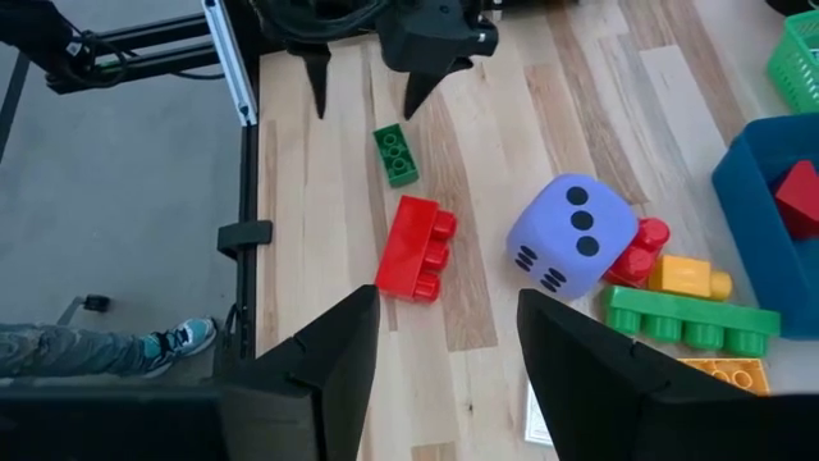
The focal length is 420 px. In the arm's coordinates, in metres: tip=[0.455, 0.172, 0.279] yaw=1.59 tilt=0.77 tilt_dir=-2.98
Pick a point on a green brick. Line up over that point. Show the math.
Green brick: at (393, 149)
Spot straight below the gripper: (465, 378)
Error right in the image ≈ -0.064 m
Error up in the image ≈ 0.226 m
Image right, in the arm's axes = (cos(yaw), sin(yaw)) = (cos(1.59), sin(1.59)) = (-0.019, 1.000)
Image up, in the arm's axes = (-sin(yaw), cos(yaw)) = (-1.000, -0.019)
Move = error right × image right + error up × image up = -0.064 × (-0.019, 1.000) + 0.226 × (-1.000, -0.019) = (-0.225, -0.068) m
Target = tip + move = (0.455, 0.172) + (-0.225, -0.068) = (0.230, 0.104) m
Length of the move = √((-0.225)² + (-0.068)²) = 0.235 m
Lined up to begin with (within 0.02 m)? 0.235 ≥ 0.02, so no
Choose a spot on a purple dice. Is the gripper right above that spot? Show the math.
Purple dice: at (572, 232)
Spot straight below the gripper: (465, 378)
Error right in the image ≈ 0.090 m
Error up in the image ≈ 0.101 m
Image right, in the arm's axes = (cos(yaw), sin(yaw)) = (cos(1.59), sin(1.59)) = (-0.019, 1.000)
Image up, in the arm's axes = (-sin(yaw), cos(yaw)) = (-1.000, -0.019)
Move = error right × image right + error up × image up = 0.090 × (-0.019, 1.000) + 0.101 × (-1.000, -0.019) = (-0.103, 0.088) m
Target = tip + move = (0.455, 0.172) + (-0.103, 0.088) = (0.352, 0.260) m
Length of the move = √((-0.103)² + 0.088²) = 0.135 m
Lined up (within 0.02 m)? 0.135 ≥ 0.02, so no
